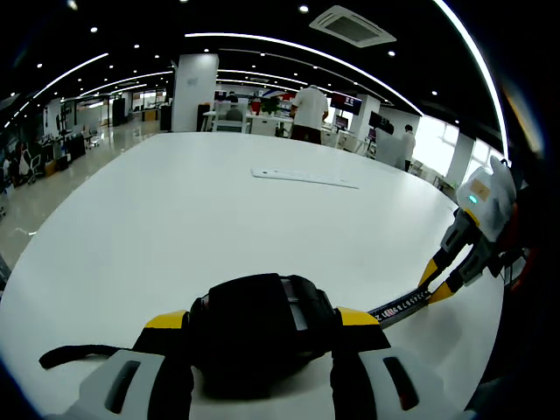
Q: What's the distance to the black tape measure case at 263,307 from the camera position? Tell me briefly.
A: Estimated at 0.076 m.
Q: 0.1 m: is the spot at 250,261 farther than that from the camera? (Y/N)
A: Y
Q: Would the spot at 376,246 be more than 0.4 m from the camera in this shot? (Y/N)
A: N
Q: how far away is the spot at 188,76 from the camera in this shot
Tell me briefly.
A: Around 3.440 m.
